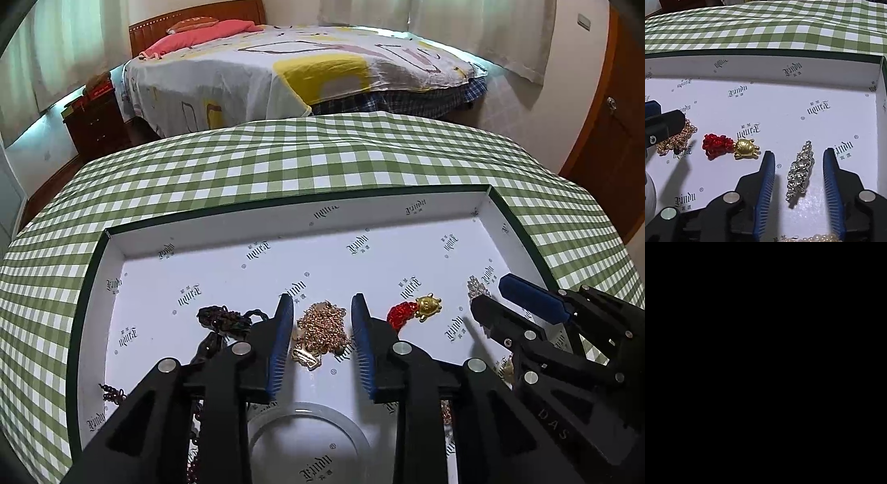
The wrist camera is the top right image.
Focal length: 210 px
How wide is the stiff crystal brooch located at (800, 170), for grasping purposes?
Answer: 1.4 cm
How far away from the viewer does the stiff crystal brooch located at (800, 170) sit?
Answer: 13.1 cm
